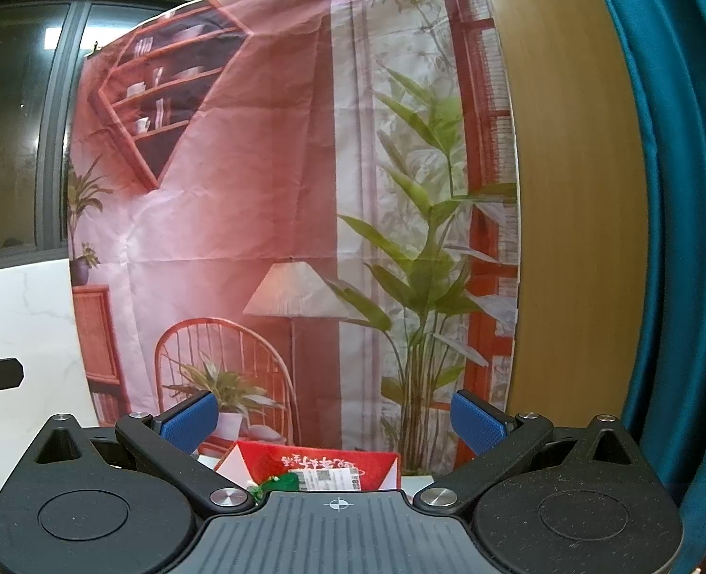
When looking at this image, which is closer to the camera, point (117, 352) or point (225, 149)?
point (225, 149)

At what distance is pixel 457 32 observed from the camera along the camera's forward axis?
667 millimetres

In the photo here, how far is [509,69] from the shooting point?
2.166ft

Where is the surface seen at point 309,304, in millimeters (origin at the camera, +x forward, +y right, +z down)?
(799, -98, 39)

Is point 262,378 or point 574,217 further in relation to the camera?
point 262,378

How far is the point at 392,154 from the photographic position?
73.2cm

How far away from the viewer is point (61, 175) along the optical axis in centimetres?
106.9

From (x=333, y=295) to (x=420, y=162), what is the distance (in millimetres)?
347

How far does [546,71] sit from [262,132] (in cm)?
67.3

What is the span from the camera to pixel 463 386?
772 mm

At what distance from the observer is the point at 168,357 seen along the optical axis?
87.1 centimetres

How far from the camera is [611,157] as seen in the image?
57.0 cm

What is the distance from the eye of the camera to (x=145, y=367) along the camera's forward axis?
887 mm

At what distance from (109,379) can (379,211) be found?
94.8cm

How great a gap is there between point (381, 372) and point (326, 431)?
0.698 feet

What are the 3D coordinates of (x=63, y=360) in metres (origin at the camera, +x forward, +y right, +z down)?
(0.992, -1.079, 0.260)
